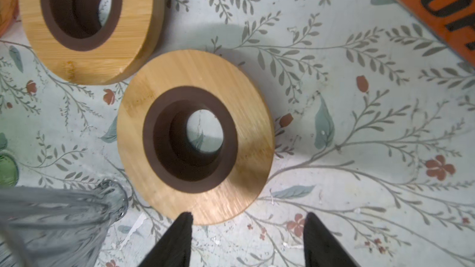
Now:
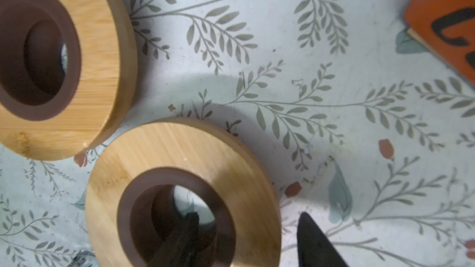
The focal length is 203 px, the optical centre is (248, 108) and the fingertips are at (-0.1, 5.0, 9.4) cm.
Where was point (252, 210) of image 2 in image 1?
[252, 120]
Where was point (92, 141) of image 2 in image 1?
[126, 67]
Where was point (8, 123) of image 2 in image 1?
[58, 54]
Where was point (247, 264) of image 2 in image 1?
[245, 165]
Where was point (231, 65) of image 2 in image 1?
[238, 15]
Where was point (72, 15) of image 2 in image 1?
out of view
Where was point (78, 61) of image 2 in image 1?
[119, 1]
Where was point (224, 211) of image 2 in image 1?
[229, 120]
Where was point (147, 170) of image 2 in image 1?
[169, 89]
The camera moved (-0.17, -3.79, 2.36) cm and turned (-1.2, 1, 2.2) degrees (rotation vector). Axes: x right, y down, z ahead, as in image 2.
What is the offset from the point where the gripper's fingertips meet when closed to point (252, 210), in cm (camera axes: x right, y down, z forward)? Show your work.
Match in image 1: (252, 120)
Lens distortion: small
With the camera's turn undone = (252, 120) rotated by (1.2, -1, -2.2) degrees = (249, 116)
Parallax in y = 116 - 210 = -94 px
Pixels from centre = 116 - 108 = 8 px
Depth = (focal length * move down - pixels from centre * move ahead) / parallax = (203 * (-3.79) - 8 * 2.36) / (-94) = (-769.37 - 18.88) / (-94) = -788.25 / (-94) = 8.4 cm
Right of the camera ≈ 0.2 cm
Down from the camera ≈ 4.0 cm
From the fingertips = (right, down, depth) - fingertips = (0.2, 4.0, 8.4) - (-0.1, 5.0, 9.4) = (0.3, -1.0, -1.0) cm
Would closing now pinch that exact spot? maybe
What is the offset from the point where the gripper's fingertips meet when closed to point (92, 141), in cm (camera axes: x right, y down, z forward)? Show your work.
Match in image 1: (126, 67)
Lens distortion: small
With the camera's turn undone = (126, 67) rotated by (1.2, -1, -2.2) degrees = (119, 67)
Parallax in y = 67 - 141 = -74 px
Pixels from centre = 67 - 108 = -41 px
Depth = (focal length * move down - pixels from centre * move ahead) / parallax = (203 * (-3.79) - (-41) * 2.36) / (-74) = (-769.37 - (-96.76)) / (-74) = -672.61 / (-74) = 9.1 cm
Right of the camera = (x - centre x) * depth / focal length = (92 - 248) * 9.1 / 203 = -7.0 cm
Down from the camera = (y - centre y) * depth / focal length = (141 - 108) * 9.1 / 203 = 1.5 cm
From the fingertips = (right, down, depth) - fingertips = (-7.0, 1.5, 9.1) - (-0.1, 5.0, 9.4) = (-6.9, -3.5, -0.3) cm
Would closing now pinch that exact spot? no
